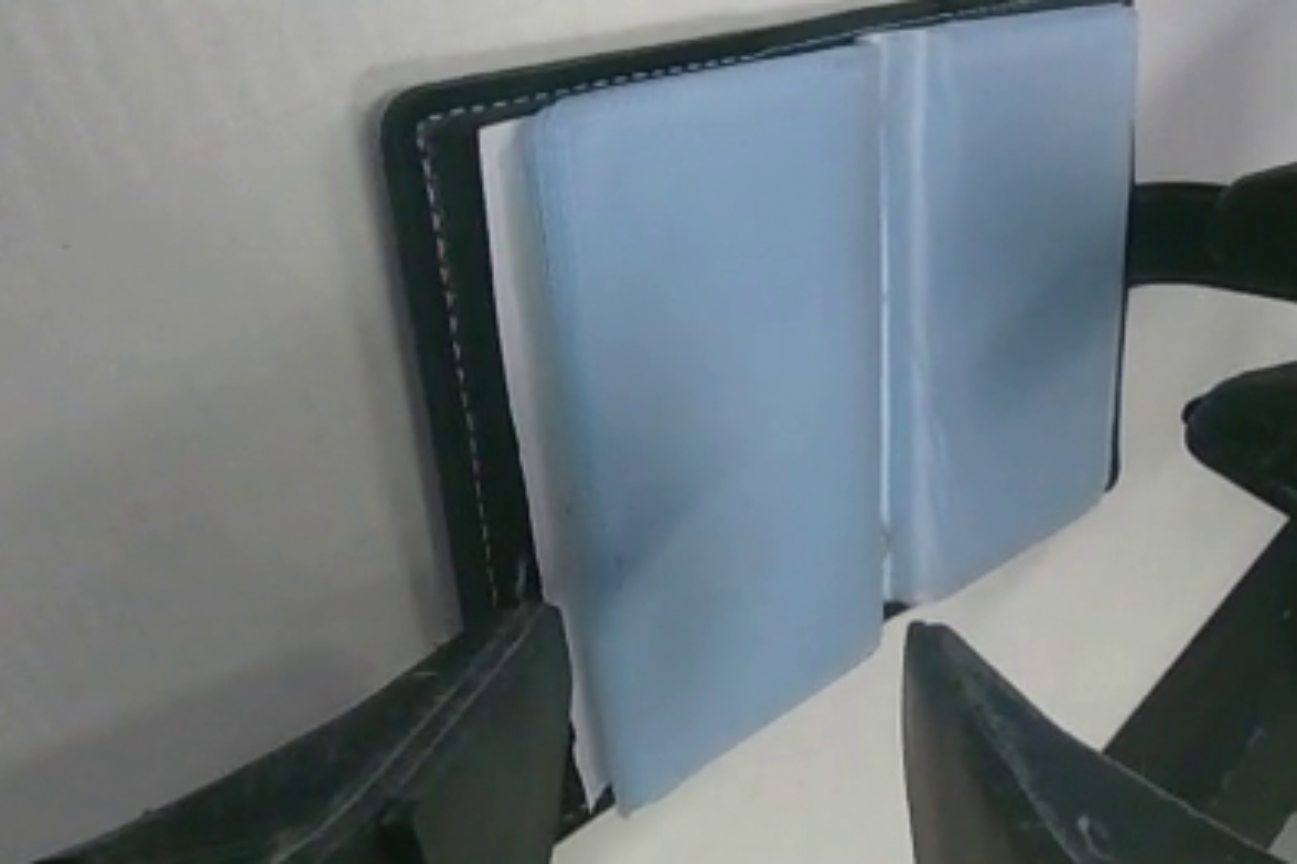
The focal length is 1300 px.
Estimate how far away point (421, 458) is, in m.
0.157
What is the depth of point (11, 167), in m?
0.117
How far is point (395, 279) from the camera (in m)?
0.148
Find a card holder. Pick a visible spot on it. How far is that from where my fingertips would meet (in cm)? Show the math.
Where the fingertips would meet: at (728, 637), depth ≈ 15.0 cm
Card holder: at (765, 299), depth ≈ 18.3 cm
Ahead = object depth - fingertip depth = 18.3 - 15.0 = 3.3 cm
Right of the fingertips ≈ 0.4 cm
Down from the fingertips ≈ -4.4 cm
Straight-line distance = √(ahead² + right² + down²) = √(3.3² + 0.4² + (-4.4)²) = 5.5 cm
